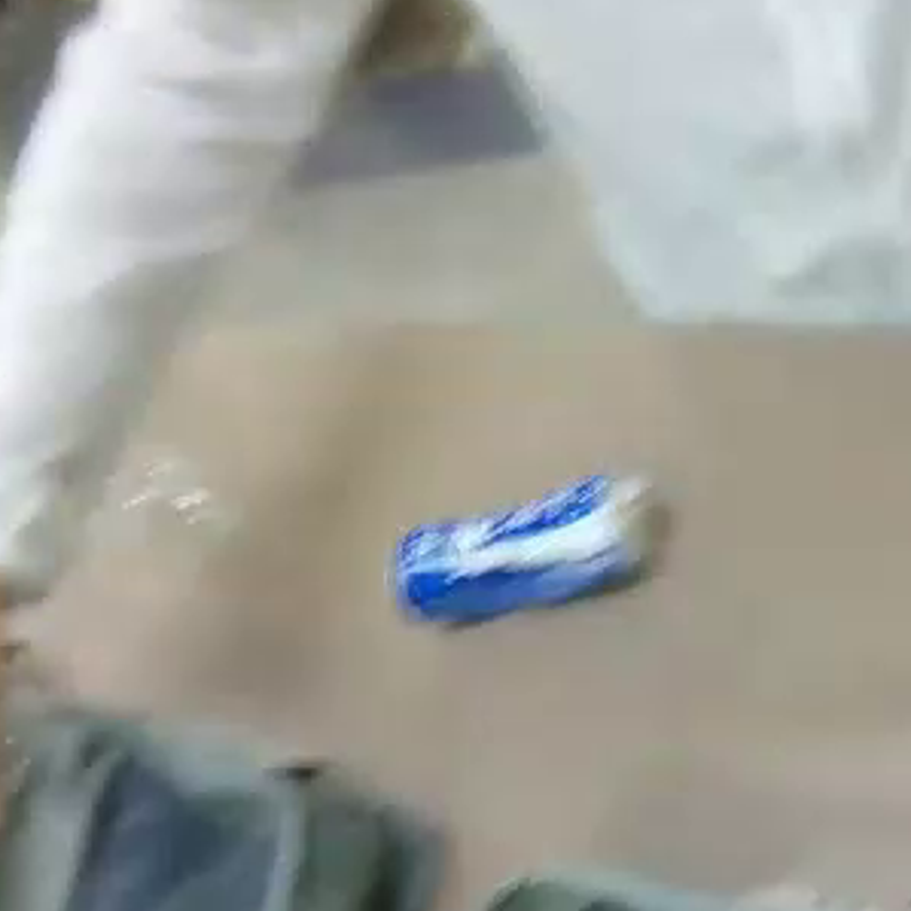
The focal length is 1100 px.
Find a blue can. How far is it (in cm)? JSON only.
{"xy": [568, 543], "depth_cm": 54.0}
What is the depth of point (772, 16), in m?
0.434
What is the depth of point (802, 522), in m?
0.539
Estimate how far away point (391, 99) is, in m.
2.569
